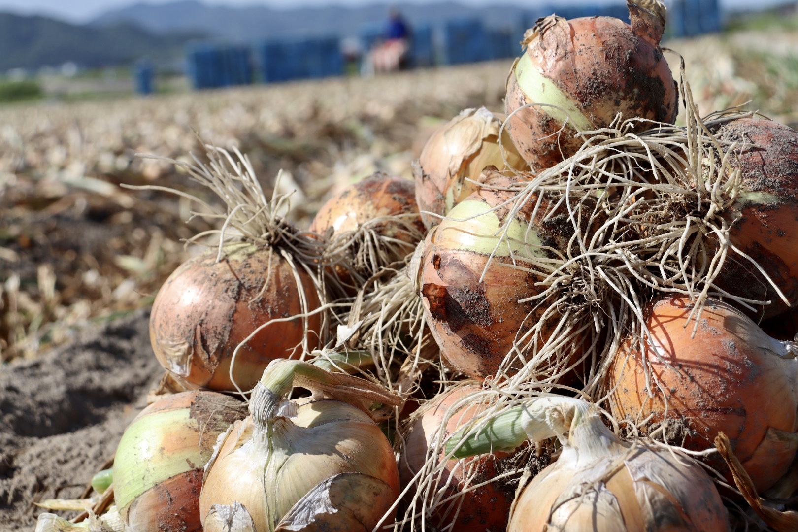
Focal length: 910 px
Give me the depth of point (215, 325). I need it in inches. 19.9 inches
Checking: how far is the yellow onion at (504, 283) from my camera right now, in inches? 17.2 inches
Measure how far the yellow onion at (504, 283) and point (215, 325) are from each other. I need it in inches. 6.6 inches
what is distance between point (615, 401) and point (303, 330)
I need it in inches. 7.2 inches
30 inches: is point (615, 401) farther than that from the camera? no
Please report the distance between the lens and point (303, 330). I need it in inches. 20.5 inches
